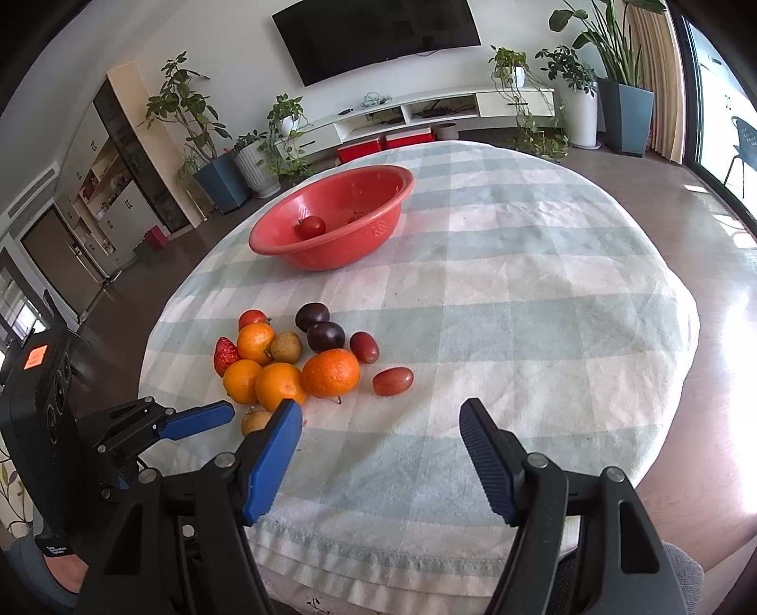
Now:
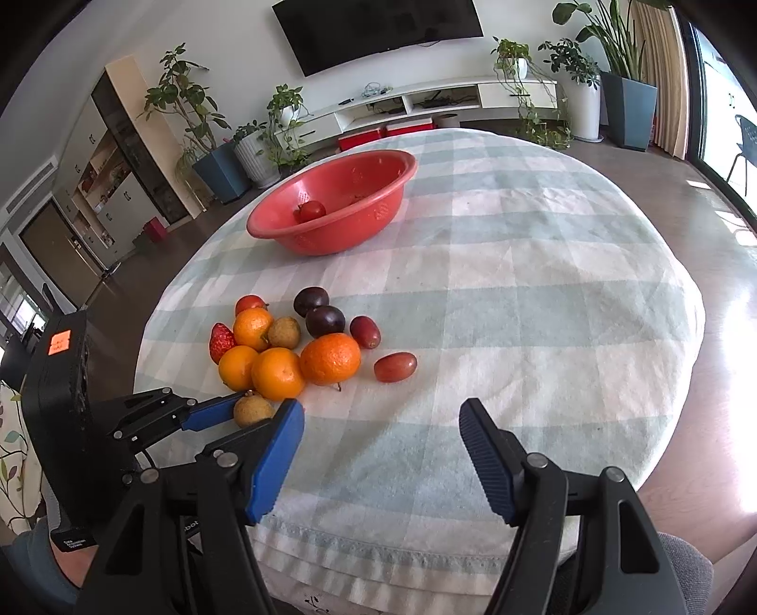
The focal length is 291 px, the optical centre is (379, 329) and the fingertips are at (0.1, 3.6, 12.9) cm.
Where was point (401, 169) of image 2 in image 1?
[399, 186]
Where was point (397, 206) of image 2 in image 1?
[395, 222]
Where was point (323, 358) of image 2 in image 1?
[324, 373]
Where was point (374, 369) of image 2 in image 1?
[373, 383]
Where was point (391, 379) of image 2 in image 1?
[389, 393]
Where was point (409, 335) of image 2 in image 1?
[406, 349]
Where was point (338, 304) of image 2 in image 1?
[338, 319]
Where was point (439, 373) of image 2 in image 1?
[435, 387]
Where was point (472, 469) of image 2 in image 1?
[466, 476]
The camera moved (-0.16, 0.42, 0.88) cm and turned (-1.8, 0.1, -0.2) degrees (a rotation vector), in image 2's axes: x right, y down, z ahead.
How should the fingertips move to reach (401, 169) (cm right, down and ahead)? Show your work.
Match in image 1: (399, 186)
Lens distortion: too large to triangulate
Depth by eye ≈ 28.6 cm
Right of the camera ≈ 2.5 cm
Down from the camera ≈ -17.6 cm
Offset = (right, down, depth) - fingertips = (2.5, -17.6, 28.6) - (0.1, 3.6, 12.9) = (2.4, -21.2, 15.7) cm
Between the fingers? no
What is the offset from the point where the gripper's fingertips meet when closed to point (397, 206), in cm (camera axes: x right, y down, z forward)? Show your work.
Match in image 1: (395, 222)
Lens distortion: small
Without the rotation = (395, 222) rotated by (1.8, -0.1, 0.2) degrees = (395, 212)
Parallax in y = 212 - 206 = 6 px, too small to triangulate
Depth by eye ≈ 27.3 cm
Right of the camera ≈ 1.8 cm
Down from the camera ≈ -12.3 cm
Offset = (right, down, depth) - fingertips = (1.8, -12.3, 27.3) - (0.1, 3.6, 12.9) = (1.7, -15.9, 14.4) cm
Between the fingers? no
